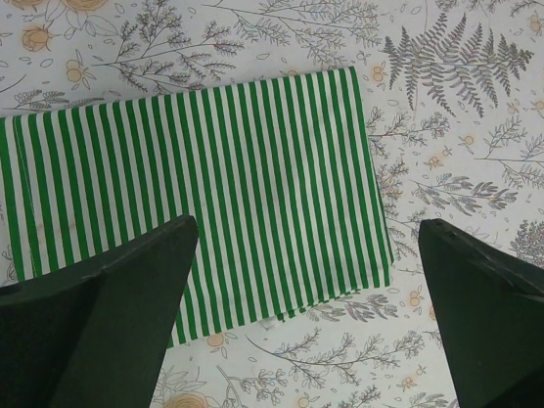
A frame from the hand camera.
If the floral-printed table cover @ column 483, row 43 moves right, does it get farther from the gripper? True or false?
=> true
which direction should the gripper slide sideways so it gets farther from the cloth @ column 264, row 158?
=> right
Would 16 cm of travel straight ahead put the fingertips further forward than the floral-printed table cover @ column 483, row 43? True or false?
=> false
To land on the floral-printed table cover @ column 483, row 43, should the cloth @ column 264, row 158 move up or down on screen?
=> up
